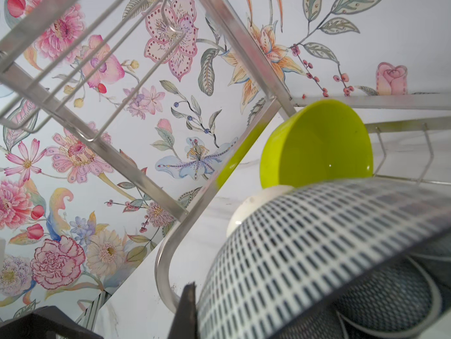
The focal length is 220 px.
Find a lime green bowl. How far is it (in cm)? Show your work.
Position in the image: (318, 148)
Endpoints: (263, 150), (368, 135)
Size in pixels = sqrt((368 - 263)^2 + (150 - 135)^2) = 106 px
True size ≈ 9.9 cm
Distance = focal length * true size / size in pixels = 220 * 9.9 / 106 = 20.5 cm
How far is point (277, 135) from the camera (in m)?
0.180
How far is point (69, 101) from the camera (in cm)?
50.8
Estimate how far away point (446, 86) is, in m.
0.285
